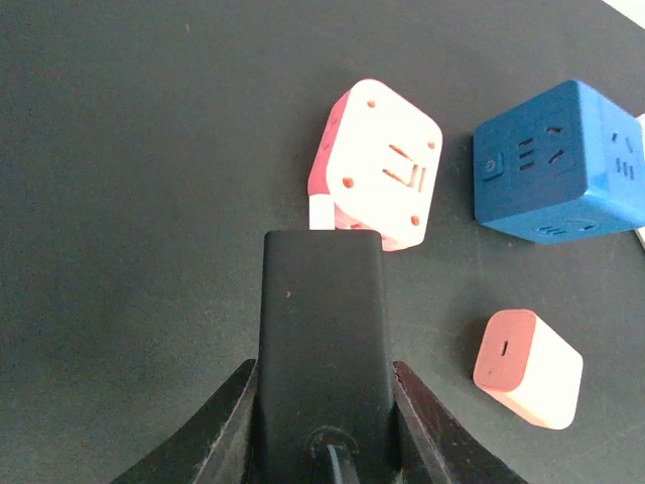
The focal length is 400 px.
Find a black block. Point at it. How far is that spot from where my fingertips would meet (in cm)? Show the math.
Where the fingertips would meet: at (325, 381), depth ≈ 9.6 cm
Black block: at (323, 312), depth ≈ 8.2 cm
Ahead = object depth − fingertip depth = 8.2 − 9.6 = -1.4 cm
Right of the fingertips ≈ -0.1 cm
Down from the fingertips ≈ -1.9 cm
Distance = √(ahead² + right² + down²) = √((-1.4)² + (-0.1)² + (-1.9)²) = 2.4 cm
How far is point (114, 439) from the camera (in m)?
0.117
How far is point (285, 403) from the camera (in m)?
0.075
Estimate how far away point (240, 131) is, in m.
0.154
